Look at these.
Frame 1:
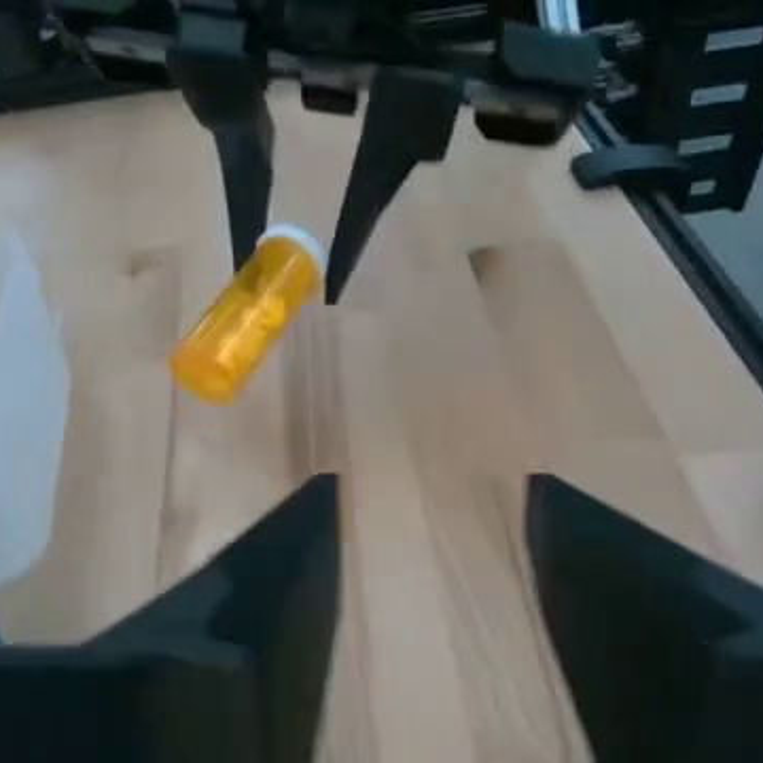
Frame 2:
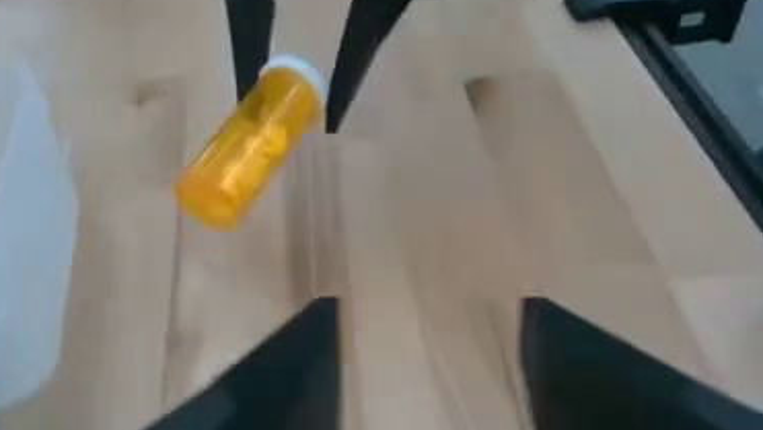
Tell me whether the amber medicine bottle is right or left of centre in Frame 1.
Left
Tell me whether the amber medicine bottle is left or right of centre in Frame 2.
Left
